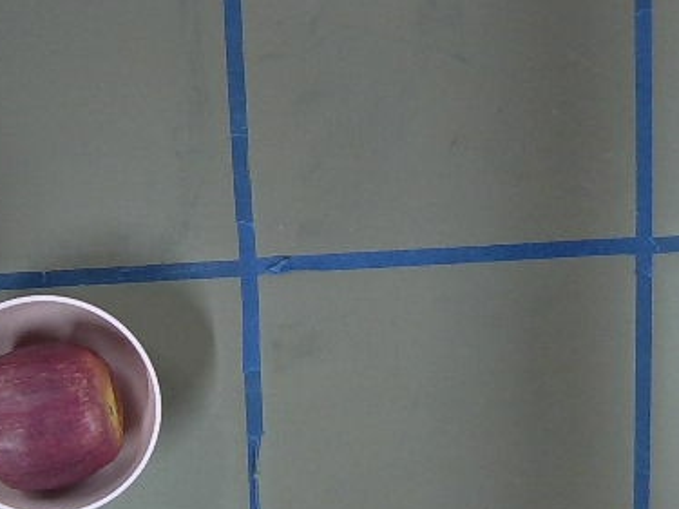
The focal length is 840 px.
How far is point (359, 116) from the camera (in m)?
0.485
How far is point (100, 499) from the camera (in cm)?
44.7
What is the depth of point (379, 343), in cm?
50.1
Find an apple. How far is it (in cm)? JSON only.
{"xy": [47, 408], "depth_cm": 43.3}
